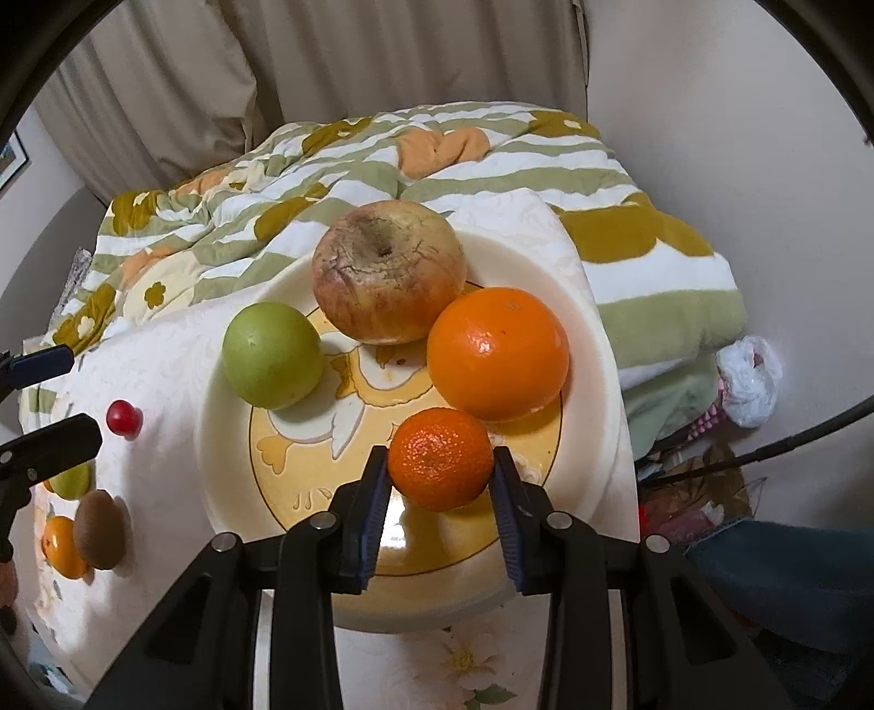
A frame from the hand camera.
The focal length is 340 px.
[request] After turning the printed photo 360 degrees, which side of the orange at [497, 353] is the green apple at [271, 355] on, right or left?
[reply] left
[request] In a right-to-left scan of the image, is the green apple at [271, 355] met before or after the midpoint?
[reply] after
